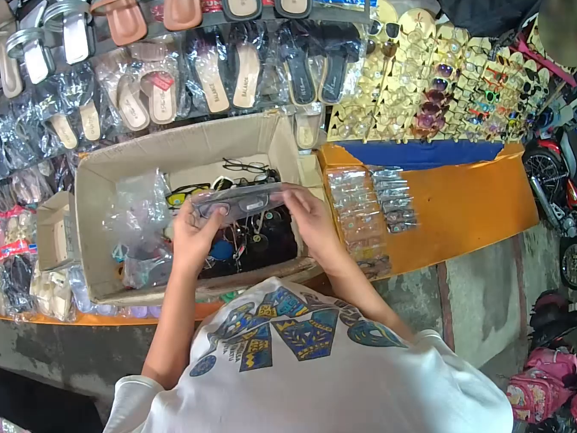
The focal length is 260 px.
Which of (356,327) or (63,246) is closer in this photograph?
(356,327)

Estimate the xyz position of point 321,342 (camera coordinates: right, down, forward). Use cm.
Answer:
(3.5, 12.5, 24.1)

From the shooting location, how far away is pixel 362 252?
849 millimetres

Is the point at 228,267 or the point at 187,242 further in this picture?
the point at 228,267

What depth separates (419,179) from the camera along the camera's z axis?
0.961 meters

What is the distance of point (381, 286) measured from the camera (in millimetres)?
1558

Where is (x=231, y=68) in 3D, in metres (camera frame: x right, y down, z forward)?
(-0.109, -0.305, 0.472)

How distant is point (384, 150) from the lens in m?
0.996

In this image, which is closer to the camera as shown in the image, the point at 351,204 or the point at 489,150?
the point at 351,204

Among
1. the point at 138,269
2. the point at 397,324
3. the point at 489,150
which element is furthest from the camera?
the point at 489,150

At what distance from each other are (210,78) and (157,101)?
130mm

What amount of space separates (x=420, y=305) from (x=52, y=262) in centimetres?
199.9

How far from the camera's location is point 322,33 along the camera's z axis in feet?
1.493

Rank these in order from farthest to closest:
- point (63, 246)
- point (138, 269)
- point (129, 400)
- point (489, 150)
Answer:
point (489, 150)
point (63, 246)
point (138, 269)
point (129, 400)

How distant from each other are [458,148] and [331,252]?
1.083 m

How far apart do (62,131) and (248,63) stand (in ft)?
1.579

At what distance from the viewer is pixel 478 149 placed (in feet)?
3.501

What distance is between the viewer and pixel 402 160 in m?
1.064

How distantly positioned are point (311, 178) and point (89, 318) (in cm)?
92.0

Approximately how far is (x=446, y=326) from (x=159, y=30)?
209.1 cm

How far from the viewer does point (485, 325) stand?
1453mm

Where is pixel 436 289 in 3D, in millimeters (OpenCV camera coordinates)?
(1071, 506, 1618)

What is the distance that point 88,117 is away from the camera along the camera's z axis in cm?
45.1
